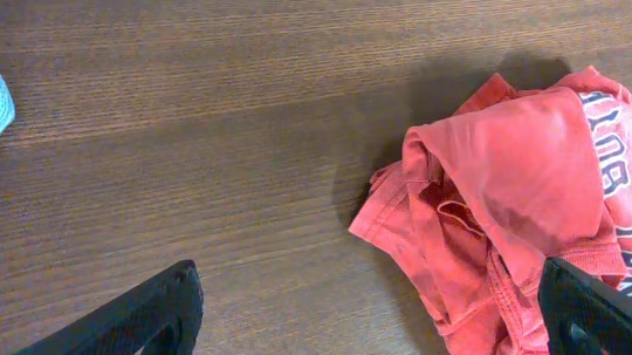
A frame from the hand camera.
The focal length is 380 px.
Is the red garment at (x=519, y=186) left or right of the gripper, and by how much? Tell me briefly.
3.4 inches to the right, approximately.
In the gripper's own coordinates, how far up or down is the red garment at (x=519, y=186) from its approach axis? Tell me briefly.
The gripper should go 2.0 inches down.
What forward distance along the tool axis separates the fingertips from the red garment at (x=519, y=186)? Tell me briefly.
Still 4.8 inches.
